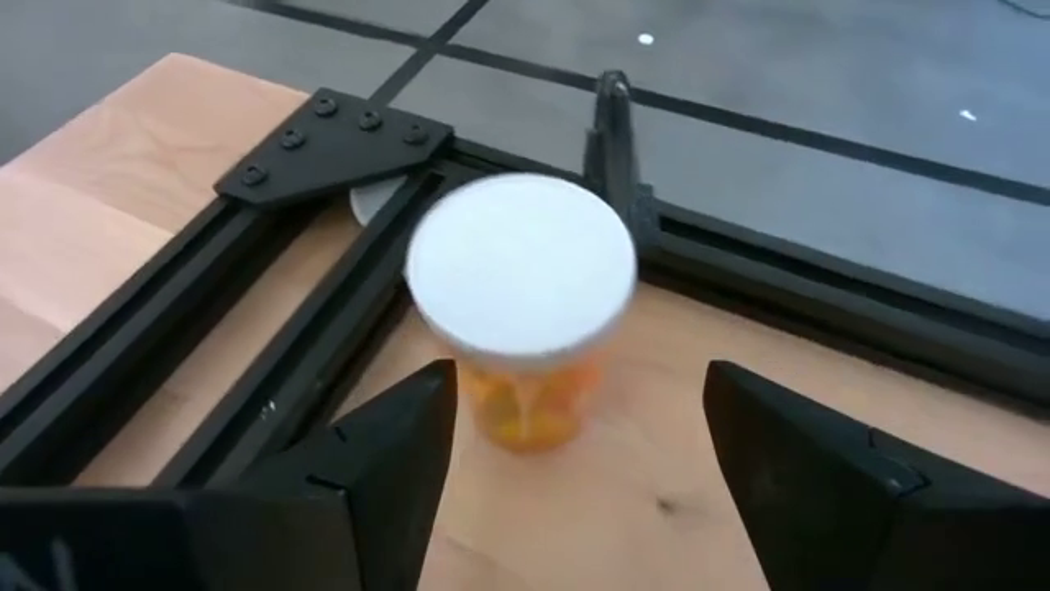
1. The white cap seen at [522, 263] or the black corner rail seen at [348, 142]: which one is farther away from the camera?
My answer is the black corner rail.
